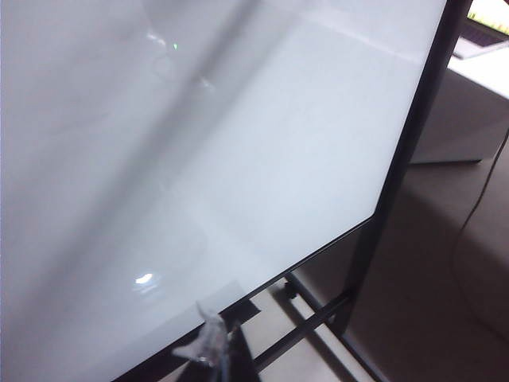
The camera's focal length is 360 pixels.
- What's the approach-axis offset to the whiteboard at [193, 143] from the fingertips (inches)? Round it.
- about 10 inches
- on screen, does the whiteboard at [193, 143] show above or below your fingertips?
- above
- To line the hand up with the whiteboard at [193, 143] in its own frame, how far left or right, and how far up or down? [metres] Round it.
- left by 0.06 metres; down by 0.05 metres
